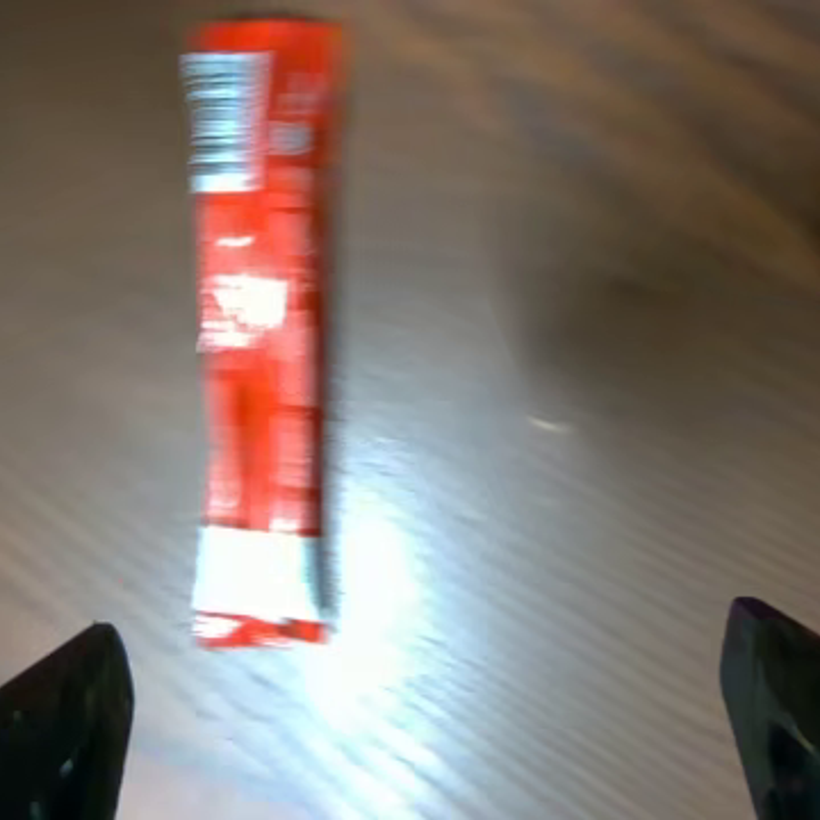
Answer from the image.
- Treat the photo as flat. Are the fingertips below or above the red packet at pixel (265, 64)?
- Below.
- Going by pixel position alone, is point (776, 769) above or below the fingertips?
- Below.
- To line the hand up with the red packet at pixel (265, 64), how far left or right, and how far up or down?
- 0.033 meters left, then 0.072 meters up.
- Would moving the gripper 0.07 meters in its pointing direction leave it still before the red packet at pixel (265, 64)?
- Yes.
